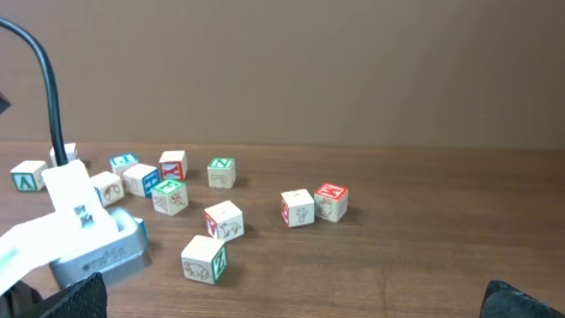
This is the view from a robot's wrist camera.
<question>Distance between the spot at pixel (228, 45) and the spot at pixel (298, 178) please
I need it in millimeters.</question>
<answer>~222 mm</answer>
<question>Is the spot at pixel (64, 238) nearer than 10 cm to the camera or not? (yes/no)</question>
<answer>no</answer>
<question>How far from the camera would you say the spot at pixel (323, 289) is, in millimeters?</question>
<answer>~346 mm</answer>
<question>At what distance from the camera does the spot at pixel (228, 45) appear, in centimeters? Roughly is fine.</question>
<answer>~57 cm</answer>
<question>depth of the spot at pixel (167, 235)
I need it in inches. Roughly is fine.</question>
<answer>~17 in</answer>
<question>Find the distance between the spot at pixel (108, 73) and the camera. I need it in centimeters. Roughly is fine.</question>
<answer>~61 cm</answer>
